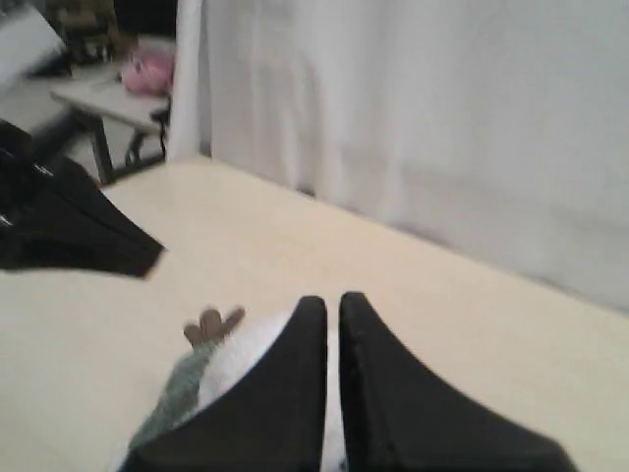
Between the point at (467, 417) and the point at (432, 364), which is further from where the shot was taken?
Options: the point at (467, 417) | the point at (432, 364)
the point at (432, 364)
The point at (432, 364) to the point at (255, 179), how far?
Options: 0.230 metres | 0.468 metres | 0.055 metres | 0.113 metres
0.468 metres
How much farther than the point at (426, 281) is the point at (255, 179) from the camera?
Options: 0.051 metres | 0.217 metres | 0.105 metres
0.217 metres
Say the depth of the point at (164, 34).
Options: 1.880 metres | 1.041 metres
1.041 metres
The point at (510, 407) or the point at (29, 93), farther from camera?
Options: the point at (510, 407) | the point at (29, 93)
the point at (29, 93)
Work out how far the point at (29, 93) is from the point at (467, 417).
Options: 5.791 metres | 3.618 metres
3.618 metres
